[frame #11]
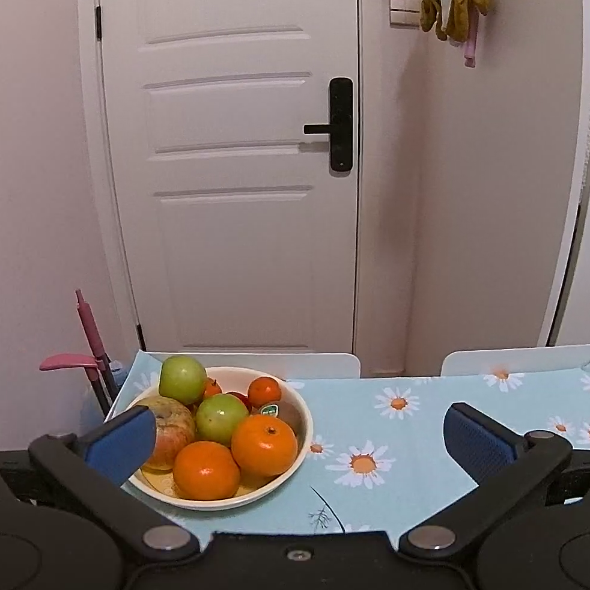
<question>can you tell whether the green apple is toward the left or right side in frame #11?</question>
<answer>left</answer>
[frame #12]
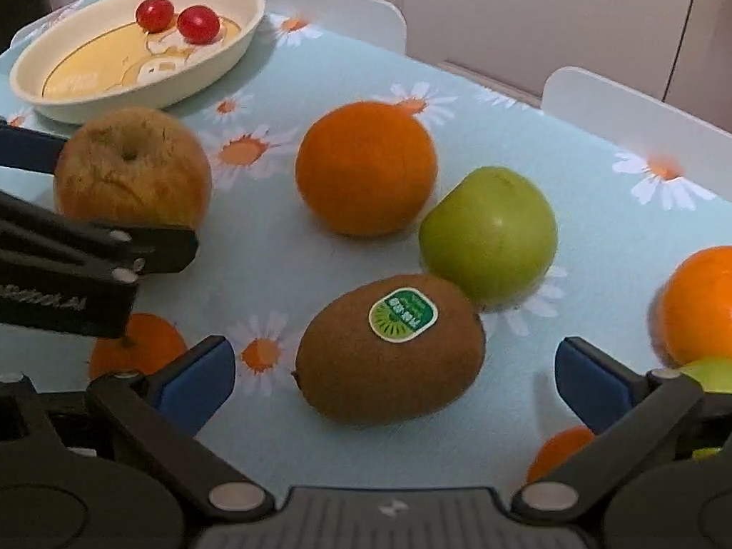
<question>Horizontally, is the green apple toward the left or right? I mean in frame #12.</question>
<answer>right</answer>
